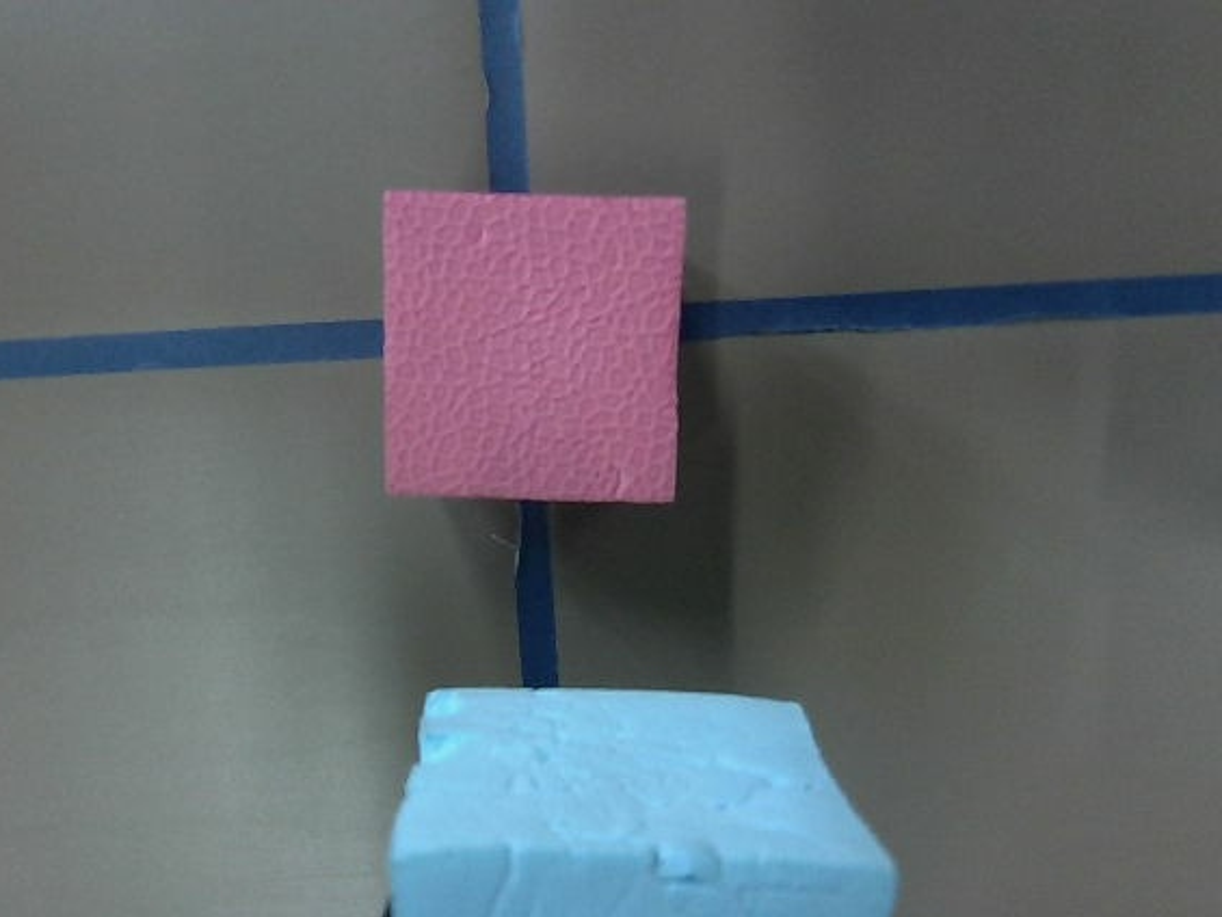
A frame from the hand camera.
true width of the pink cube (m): 0.058
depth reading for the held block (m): 0.119
